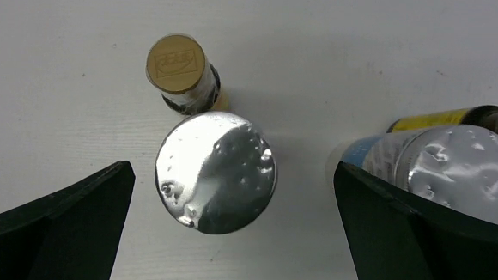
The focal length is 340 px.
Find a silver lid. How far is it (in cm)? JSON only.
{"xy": [215, 166], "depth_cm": 15.4}
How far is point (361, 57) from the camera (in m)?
0.309
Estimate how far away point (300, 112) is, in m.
0.304
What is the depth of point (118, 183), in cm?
13.3
